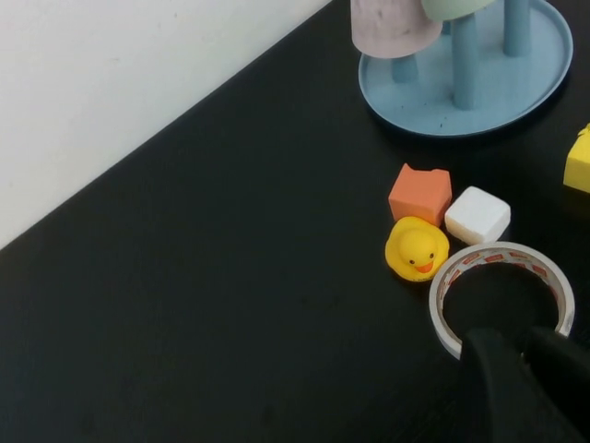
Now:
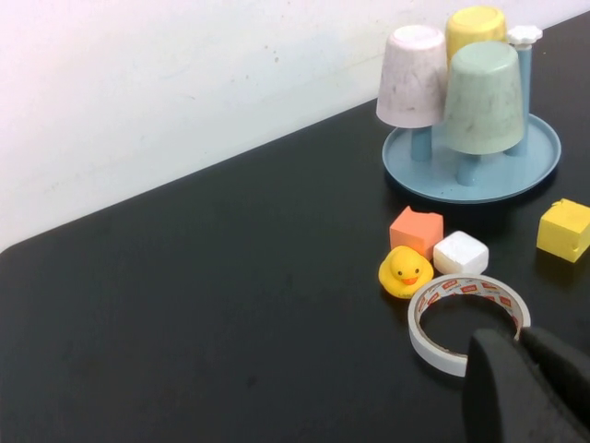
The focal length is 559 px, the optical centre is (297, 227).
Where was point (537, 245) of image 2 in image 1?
[565, 183]
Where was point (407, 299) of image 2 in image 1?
[425, 284]
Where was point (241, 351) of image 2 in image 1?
[249, 381]
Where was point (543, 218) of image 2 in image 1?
[570, 155]
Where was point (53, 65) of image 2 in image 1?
out of view
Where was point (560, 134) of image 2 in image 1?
[566, 17]
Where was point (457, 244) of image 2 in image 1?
[472, 207]
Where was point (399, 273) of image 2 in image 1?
[411, 262]
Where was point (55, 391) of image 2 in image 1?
out of view
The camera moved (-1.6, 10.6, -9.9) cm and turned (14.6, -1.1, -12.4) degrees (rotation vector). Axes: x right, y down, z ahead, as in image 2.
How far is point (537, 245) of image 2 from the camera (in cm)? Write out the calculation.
Match in image 1: (565, 183)
Lens distortion: small
Corrected for the turn = (565, 183) rotated by (-14.6, 1.1, 12.4) degrees = (573, 388)
Shift in y = 388 − 245 = 143 px
Pixels from centre = 388 − 227 = 161 px
Depth = (focal length × move down − pixels from centre × move ahead) / shift = (559 × 10.6 − 161 × (-9.9)) / 143 = (5925.4 − (-1593.9)) / 143 = 7519.3 / 143 = 52.6 cm
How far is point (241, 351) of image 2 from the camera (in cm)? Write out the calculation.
Match in image 1: (249, 381)
Lens distortion: small
Corrected for the turn = (249, 381) rotated by (-14.6, 1.1, 12.4) degrees = (203, 533)
Shift in y = 533 − 351 = 182 px
Pixels from centre = 533 − 227 = 306 px
Depth = (focal length × move down − pixels from centre × move ahead) / shift = (559 × 10.6 − 306 × (-9.9)) / 182 = (5925.4 − (-3029.4)) / 182 = 8954.8 / 182 = 49.2 cm
